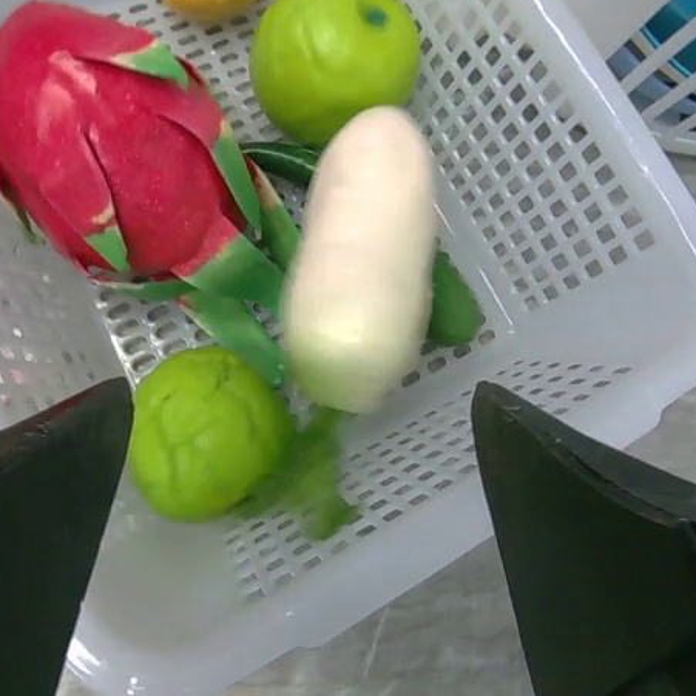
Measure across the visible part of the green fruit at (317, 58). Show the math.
Real span ≈ 8.1 cm
Edges: (254, 89), (410, 14)
Span in the image = √((410 - 254)² + (89 - 14)²) = 173 px
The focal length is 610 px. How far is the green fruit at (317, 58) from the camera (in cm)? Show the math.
Depth = focal length · real span / span in the image = 610 · 8.1 / 173 = 28.6 cm
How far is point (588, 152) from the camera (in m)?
0.25
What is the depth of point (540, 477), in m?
0.10
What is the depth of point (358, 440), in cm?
27.8
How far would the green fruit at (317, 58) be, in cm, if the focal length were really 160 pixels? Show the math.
Depth = focal length · real span / span in the image = 160 · 8.1 / 173 = 7.5 cm
